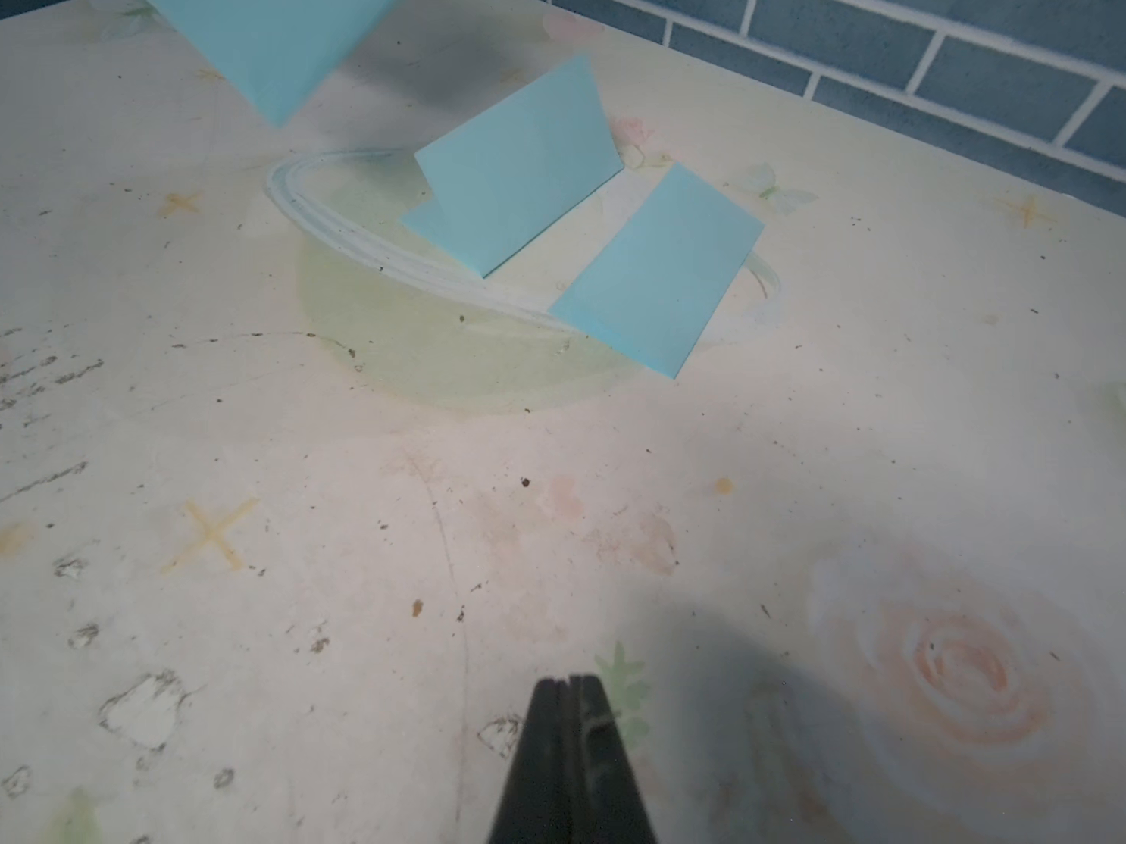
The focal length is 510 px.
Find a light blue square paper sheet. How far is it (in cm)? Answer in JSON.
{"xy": [511, 170], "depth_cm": 25.5}
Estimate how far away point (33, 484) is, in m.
0.181
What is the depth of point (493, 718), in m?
0.148
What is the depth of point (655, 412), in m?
0.209
